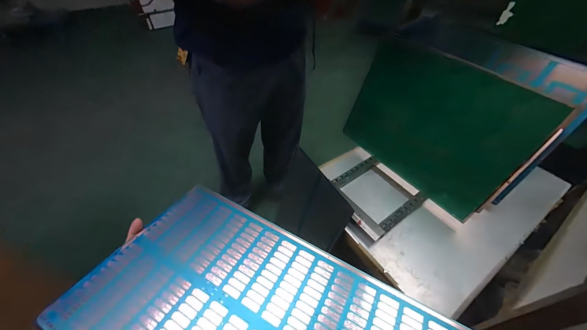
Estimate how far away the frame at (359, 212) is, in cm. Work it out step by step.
Opposite edges: (354, 166), (398, 223)
Real size ≈ 19.5 cm
Size in the image = √((398 − 354)² + (223 − 166)²) = 72 px
Focal length ≈ 250 px
Depth = focal length × real size ÷ size in the image = 250 × 19.5 ÷ 72 = 67.7 cm
